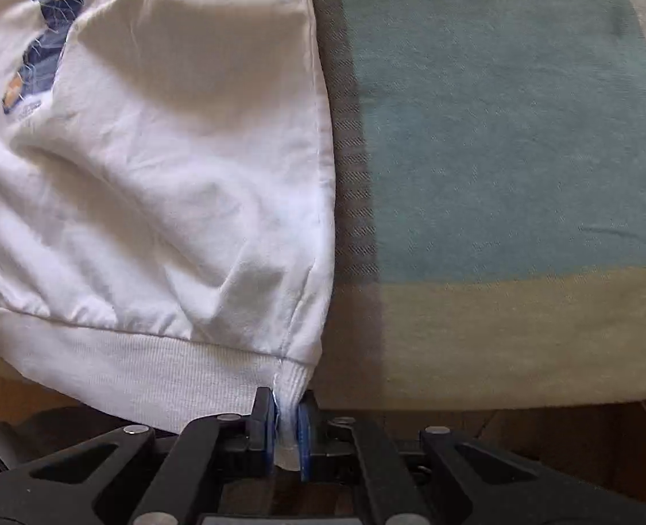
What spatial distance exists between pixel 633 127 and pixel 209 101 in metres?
0.205

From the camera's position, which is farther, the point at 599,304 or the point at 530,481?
the point at 599,304

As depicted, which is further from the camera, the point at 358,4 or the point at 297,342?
the point at 358,4

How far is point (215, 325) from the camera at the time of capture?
15.4 centimetres

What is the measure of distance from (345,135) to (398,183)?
0.113 ft

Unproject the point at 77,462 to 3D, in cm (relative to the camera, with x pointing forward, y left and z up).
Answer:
(6.9, 4.9, -4.0)

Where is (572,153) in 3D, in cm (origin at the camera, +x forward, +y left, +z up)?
(17.4, -11.9, 5.4)

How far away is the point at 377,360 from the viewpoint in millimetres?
196

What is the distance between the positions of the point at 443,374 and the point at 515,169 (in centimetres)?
10.1

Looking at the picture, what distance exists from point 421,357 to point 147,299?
12.7 cm

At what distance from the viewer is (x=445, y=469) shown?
0.238 feet

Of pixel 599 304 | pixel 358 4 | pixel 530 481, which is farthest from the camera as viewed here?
pixel 358 4

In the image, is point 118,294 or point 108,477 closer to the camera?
point 108,477

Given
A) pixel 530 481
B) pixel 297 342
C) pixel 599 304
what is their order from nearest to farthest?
pixel 530 481, pixel 297 342, pixel 599 304

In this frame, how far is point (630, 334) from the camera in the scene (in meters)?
0.167

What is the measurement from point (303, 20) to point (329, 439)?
0.163 m

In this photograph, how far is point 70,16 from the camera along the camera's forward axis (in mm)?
232

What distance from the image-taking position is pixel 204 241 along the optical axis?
159 mm

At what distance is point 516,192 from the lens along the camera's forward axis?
181 mm

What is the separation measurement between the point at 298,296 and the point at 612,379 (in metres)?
0.160

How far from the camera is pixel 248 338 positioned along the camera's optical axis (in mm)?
151

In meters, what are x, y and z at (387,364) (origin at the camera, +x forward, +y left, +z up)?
(0.195, -0.031, -0.047)

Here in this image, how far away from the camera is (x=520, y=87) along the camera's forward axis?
0.180 meters
